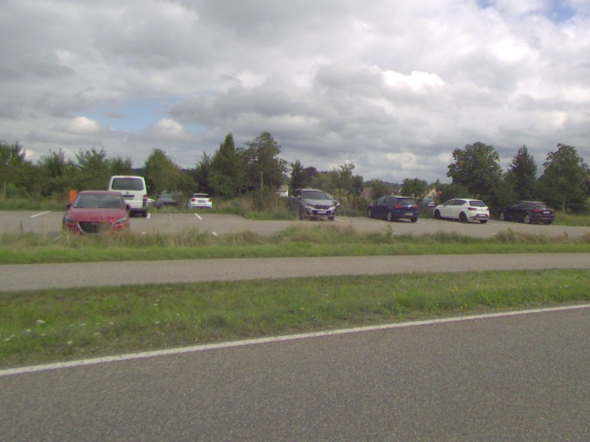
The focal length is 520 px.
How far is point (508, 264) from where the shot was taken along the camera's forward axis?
1088 cm

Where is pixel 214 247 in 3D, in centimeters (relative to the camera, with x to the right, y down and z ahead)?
(-182, 57, 1218)

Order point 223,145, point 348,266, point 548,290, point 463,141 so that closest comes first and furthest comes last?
point 548,290
point 348,266
point 463,141
point 223,145

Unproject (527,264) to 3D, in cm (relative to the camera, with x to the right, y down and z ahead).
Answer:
(501, 89, 1100)

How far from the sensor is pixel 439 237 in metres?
17.2

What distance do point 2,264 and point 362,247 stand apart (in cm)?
765

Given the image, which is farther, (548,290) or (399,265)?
(399,265)

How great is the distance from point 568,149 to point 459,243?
2643cm

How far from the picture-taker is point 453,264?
1078 centimetres

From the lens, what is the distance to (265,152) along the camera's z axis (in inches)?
1228

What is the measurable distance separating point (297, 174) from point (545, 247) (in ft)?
149

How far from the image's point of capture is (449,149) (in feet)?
129

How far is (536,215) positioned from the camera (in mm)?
32342

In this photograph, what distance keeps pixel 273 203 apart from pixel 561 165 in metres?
20.9

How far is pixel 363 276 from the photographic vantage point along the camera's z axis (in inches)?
365

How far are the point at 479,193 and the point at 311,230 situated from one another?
24.0 m

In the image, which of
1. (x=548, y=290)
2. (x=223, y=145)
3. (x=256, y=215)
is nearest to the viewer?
(x=548, y=290)

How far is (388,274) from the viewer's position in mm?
9527

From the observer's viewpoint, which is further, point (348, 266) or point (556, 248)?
point (556, 248)

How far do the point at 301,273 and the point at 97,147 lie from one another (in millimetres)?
45956

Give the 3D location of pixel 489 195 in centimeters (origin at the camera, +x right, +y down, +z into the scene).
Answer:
(1405, -175, 3690)

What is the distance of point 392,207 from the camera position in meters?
29.4

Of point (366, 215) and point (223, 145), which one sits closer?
point (366, 215)
